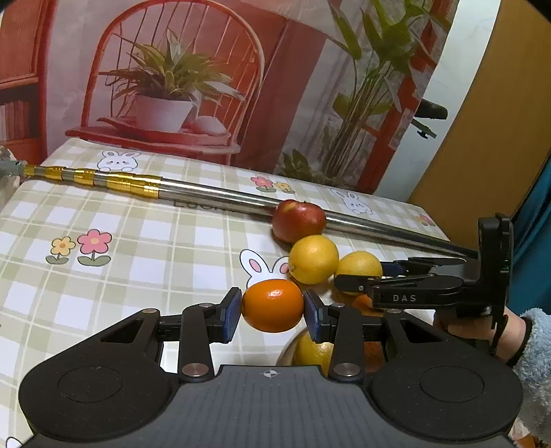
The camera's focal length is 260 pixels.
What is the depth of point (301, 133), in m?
0.662
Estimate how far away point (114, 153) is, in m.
0.383
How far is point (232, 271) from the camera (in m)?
0.279
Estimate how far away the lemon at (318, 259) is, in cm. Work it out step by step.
Real size ≈ 5.7 cm
Edge pixels: (288, 260), (338, 259)
Size in the image = √((338 - 288)² + (260 - 259)²) = 50 px
Distance = focal length · real size / size in the image = 260 · 5.7 / 50 = 29.6 cm
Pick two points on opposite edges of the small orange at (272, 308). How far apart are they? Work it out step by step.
Real size ≈ 3.1 cm
Edge pixels: (272, 279), (272, 332)
Size in the image = 332 - 279 = 53 px
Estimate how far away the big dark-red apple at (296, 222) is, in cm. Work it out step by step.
Real size ≈ 6.7 cm
Edge pixels: (272, 217), (324, 228)
Size in the image = √((324 - 272)² + (228 - 217)²) = 53 px
Distance = focal length · real size / size in the image = 260 · 6.7 / 53 = 32.9 cm
